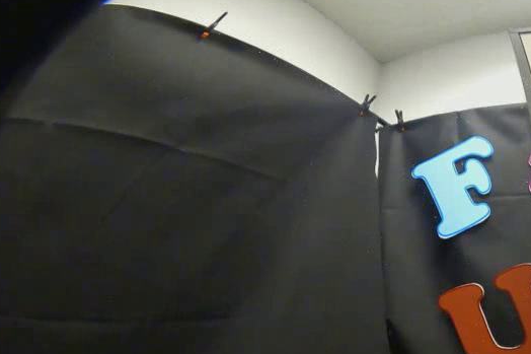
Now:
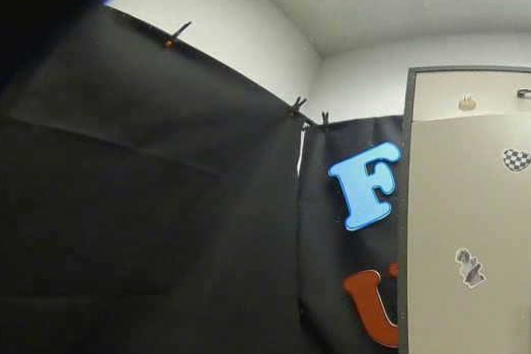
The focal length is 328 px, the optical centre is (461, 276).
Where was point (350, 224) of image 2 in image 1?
[442, 231]
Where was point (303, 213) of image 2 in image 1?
[386, 221]
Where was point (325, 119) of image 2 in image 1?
[400, 117]
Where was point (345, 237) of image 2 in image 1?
[437, 247]
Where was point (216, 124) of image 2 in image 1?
[272, 118]
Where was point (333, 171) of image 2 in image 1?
[417, 173]
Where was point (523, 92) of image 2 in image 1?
out of view
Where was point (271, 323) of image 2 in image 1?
[354, 349]
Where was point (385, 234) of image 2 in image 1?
[486, 241]
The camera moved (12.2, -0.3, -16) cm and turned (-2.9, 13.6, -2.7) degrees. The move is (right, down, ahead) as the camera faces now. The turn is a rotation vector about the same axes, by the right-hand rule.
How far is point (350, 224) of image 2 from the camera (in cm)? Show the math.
In image 1: (442, 231)
Lens distortion: too large to triangulate
Depth by eye ≈ 113.6 cm
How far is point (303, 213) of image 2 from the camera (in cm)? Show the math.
In image 1: (386, 221)
Lens distortion: too large to triangulate
Depth by eye ≈ 110.2 cm
